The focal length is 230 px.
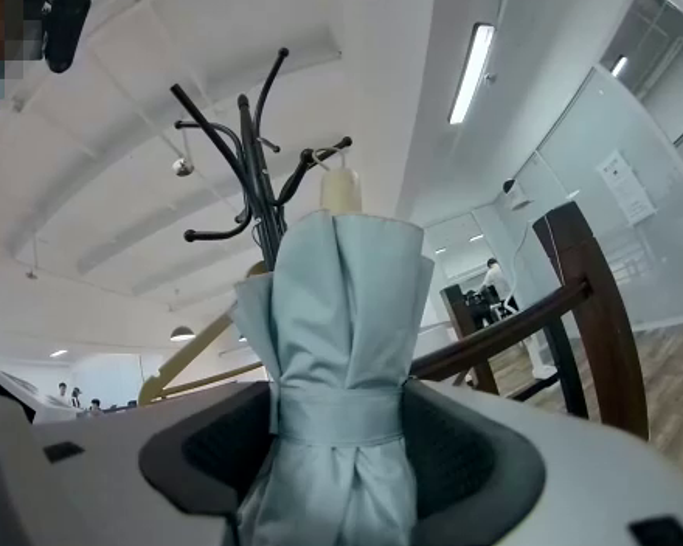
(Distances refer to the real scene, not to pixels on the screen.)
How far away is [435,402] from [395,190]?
2.270 m

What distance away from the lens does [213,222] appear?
3455 millimetres

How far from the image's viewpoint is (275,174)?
311.7 cm

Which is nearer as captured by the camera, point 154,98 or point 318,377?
point 318,377

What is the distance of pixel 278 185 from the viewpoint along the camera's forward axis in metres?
3.307

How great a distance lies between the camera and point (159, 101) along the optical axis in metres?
1.605

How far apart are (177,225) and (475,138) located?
4493mm

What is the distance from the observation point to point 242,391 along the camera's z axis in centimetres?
7.7

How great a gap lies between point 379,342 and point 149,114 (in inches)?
117.03

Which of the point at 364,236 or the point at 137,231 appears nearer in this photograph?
the point at 364,236

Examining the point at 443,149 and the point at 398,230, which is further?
the point at 443,149

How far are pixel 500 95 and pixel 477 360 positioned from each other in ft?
9.625

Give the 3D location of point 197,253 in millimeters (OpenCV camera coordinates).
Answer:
(-2667, -356, 3933)

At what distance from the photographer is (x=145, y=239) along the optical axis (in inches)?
122.15

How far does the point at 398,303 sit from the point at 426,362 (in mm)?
600

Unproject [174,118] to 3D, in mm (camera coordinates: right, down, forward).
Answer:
(-1711, -1591, 1830)

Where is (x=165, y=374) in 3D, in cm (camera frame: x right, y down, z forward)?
(-21.6, 12.6, 23.4)

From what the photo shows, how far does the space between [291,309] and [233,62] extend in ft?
8.801

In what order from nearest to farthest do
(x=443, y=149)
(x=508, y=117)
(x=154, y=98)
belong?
(x=154, y=98)
(x=508, y=117)
(x=443, y=149)

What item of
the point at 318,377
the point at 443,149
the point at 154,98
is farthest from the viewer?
the point at 443,149

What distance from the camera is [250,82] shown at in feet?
6.072

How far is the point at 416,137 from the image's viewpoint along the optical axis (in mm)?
1412

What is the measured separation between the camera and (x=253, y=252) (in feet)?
14.240
